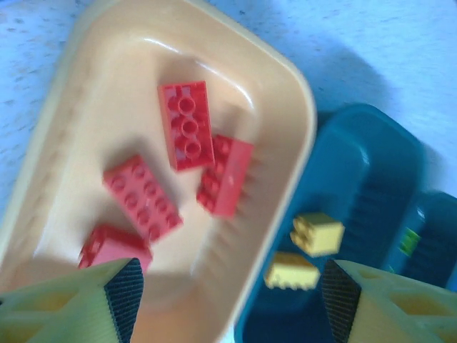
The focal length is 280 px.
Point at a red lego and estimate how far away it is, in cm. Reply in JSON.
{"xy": [184, 110], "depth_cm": 20.0}
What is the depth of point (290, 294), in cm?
33.3
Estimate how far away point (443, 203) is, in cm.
36.1
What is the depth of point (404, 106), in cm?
34.8
